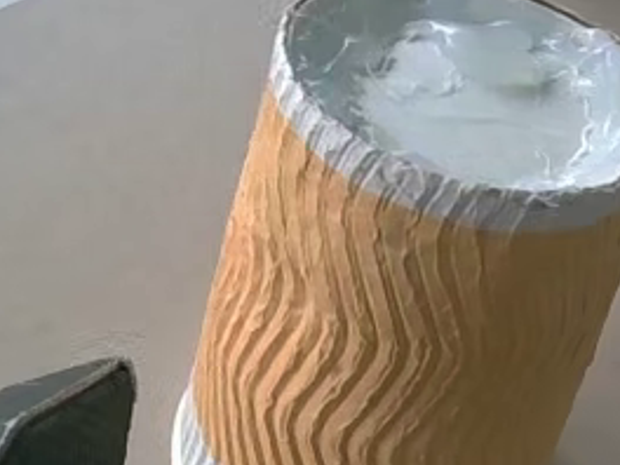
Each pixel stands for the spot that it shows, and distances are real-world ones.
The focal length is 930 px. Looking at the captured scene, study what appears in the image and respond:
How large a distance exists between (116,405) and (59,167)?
0.140 m

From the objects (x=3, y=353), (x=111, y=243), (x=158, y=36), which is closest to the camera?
(x=3, y=353)

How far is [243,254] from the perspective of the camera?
0.457 ft

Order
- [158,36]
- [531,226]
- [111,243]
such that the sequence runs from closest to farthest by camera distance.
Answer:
[531,226]
[111,243]
[158,36]

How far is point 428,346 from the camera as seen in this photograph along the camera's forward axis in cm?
12.3

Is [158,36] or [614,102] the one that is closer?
[614,102]

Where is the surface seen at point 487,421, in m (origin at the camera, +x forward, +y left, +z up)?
(0.133, -0.026, -0.028)

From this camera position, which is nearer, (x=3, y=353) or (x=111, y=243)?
(x=3, y=353)

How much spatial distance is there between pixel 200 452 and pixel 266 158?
56 mm

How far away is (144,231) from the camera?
0.708 ft

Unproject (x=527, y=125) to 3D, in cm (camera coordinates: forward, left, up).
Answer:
(12.7, -3.0, 1.4)

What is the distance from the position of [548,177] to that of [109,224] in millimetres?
123

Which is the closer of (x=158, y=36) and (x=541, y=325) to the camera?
(x=541, y=325)

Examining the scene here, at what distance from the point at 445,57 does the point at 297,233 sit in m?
0.035

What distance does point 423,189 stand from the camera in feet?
0.371

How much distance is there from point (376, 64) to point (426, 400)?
0.048 meters

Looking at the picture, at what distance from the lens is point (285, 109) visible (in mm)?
125

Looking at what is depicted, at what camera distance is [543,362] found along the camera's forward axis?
13.1cm

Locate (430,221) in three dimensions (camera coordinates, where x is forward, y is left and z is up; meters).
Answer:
(0.114, -0.015, 0.001)

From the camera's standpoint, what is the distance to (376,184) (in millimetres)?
115

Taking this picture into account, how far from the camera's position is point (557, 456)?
181 millimetres

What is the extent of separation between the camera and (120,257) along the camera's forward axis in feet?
0.685
